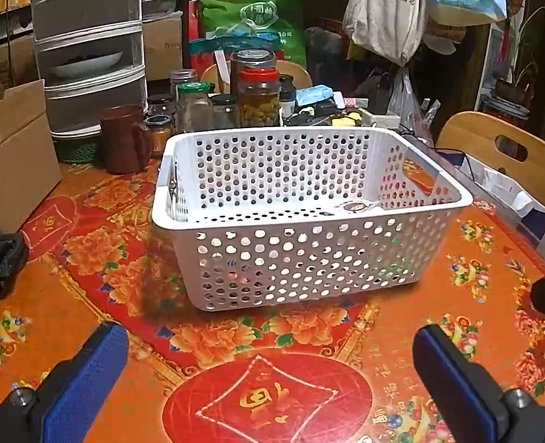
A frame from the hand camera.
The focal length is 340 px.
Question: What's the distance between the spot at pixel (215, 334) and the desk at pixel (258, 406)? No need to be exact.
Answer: 0.09 m.

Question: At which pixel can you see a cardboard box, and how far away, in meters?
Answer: (0, 154), 0.36 m

